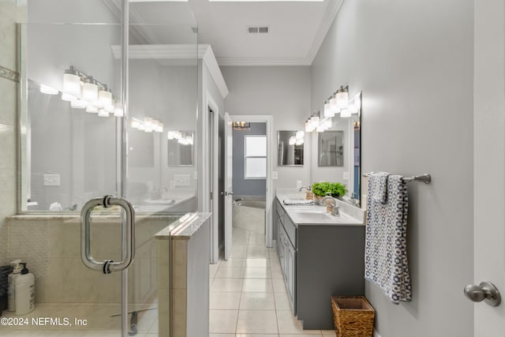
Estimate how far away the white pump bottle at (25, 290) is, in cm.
80.9
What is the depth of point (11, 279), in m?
0.77
